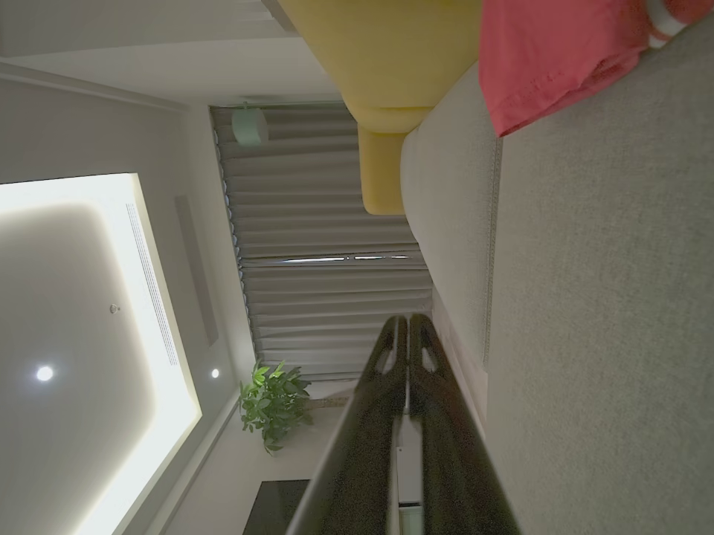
Along the camera's viewing axis, the red cloth @ 552,51 is 0.17 m out.
The scene depth at the spot at 249,509 is 2.74 m.
In this photo, of the spot at 670,229 and the spot at 396,187, the one closer to the camera is the spot at 670,229.
From the lens, the spot at 668,235 is about 0.13 m away.
